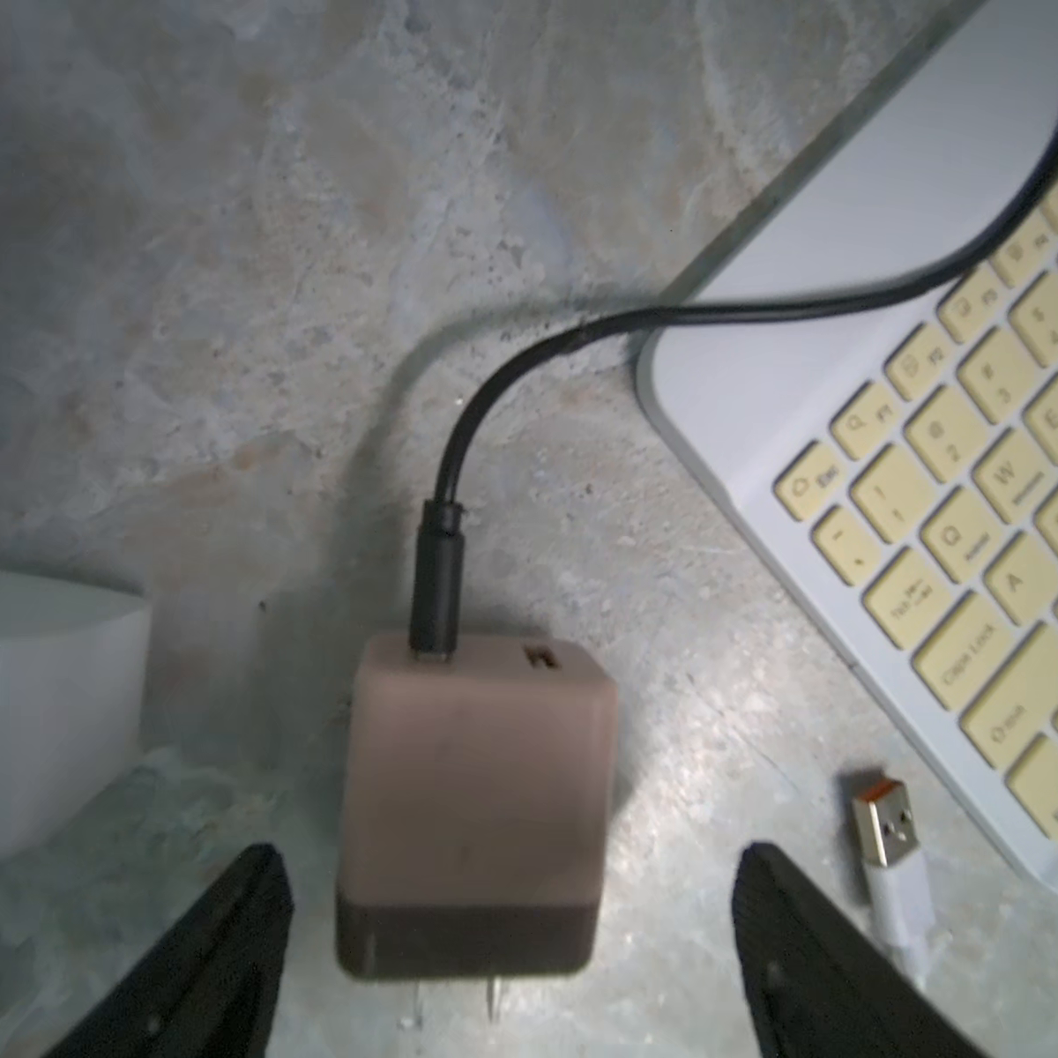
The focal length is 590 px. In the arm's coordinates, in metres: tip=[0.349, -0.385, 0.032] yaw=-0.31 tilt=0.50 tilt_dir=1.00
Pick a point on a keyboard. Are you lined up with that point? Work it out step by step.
Keyboard: pixel (1046, 514)
Spot straight below the gripper: (508, 874)
Offset right in the image ≈ 0.120 m
Offset up in the image ≈ 0.055 m
Image right, in the arm's axes = (cos(yaw), sin(yaw)) = (cos(-0.31), sin(-0.31)) = (0.952, -0.305)
Image up, in the arm's axes = (-sin(yaw), cos(yaw)) = (0.305, 0.952)
Move = offset right × image right + offset up × image up = 0.120 × (0.952, -0.305) + 0.055 × (0.305, 0.952) = (0.131, 0.016) m
New position = tip + move = (0.349, -0.385) + (0.131, 0.016) = (0.480, -0.369) m
Distance to move = √(0.131² + 0.016²) = 0.132 m
Lined up (within 0.02 m)? 0.132 ≥ 0.02, so no
